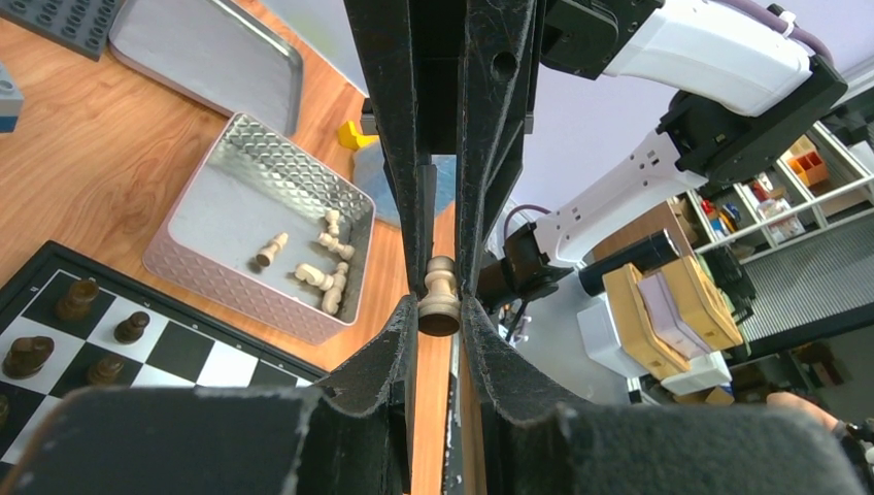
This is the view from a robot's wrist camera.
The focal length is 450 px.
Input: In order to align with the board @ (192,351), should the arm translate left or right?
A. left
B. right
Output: A
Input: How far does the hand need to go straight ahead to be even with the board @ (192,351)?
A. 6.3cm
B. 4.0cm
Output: A
